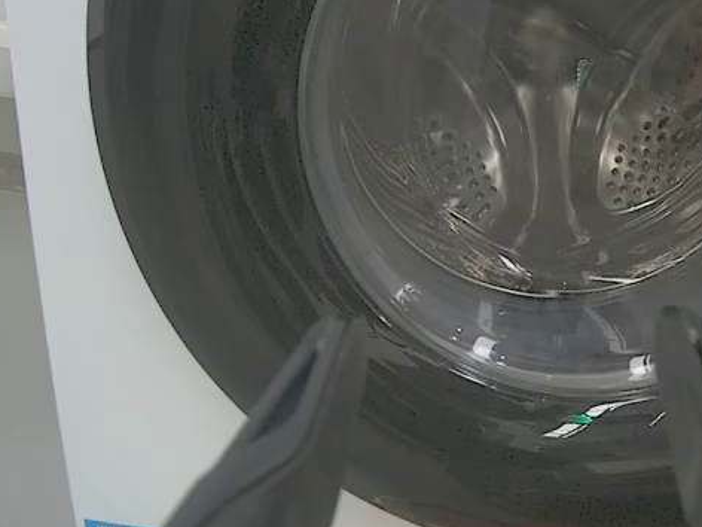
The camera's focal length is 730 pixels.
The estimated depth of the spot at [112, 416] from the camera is 521 mm.
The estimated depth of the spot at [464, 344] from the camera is 450 mm.
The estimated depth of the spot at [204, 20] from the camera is 371 mm.
